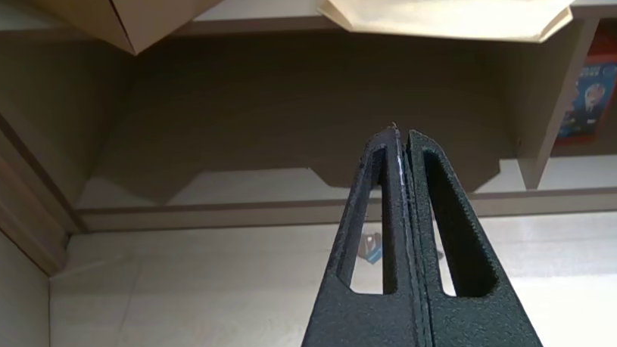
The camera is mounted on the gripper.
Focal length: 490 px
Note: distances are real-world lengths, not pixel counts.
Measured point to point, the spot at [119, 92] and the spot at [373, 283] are 64.1 centimeters apart.
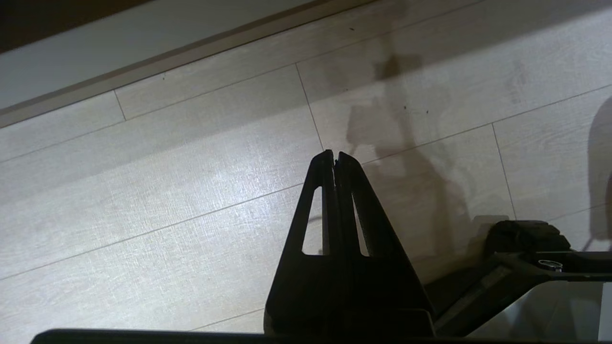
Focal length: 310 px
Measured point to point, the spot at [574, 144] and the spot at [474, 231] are 22.1 centimeters apart.
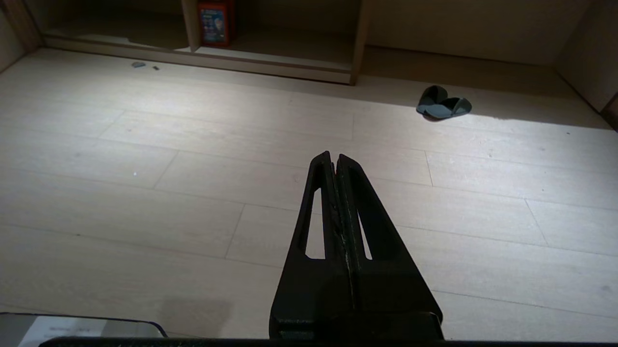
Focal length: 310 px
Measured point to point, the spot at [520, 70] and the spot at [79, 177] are 217.5 centimeters apart.
